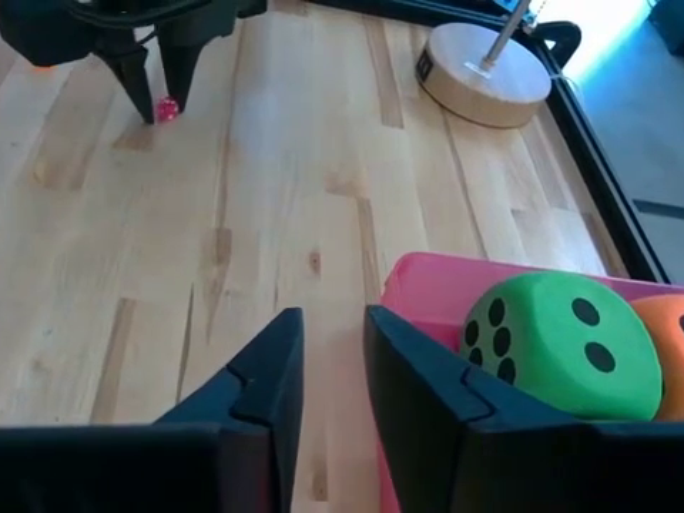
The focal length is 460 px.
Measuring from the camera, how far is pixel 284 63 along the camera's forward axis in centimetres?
46.3

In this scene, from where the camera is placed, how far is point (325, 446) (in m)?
0.27

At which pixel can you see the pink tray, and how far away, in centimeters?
(415,278), 29.1 centimeters

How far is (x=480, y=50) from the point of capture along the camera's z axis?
0.51 m

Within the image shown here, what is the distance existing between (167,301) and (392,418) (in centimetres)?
23.5

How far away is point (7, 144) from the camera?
0.32m

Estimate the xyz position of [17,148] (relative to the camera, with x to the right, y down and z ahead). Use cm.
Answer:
(-23.9, -7.9, 31.9)

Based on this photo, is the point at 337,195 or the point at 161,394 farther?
the point at 337,195

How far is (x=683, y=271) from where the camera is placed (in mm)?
1836

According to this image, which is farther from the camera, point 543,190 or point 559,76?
point 559,76

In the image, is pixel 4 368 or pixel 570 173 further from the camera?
pixel 570 173

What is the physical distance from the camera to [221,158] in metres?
0.37

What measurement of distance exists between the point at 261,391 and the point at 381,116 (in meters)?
0.42

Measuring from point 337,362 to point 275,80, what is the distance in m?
0.29

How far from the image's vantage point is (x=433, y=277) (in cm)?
29.3

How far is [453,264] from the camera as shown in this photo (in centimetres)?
28.4

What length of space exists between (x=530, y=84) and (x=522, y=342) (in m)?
0.35

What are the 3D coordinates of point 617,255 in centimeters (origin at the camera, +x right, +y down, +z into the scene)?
(24.1, -0.1, 43.2)
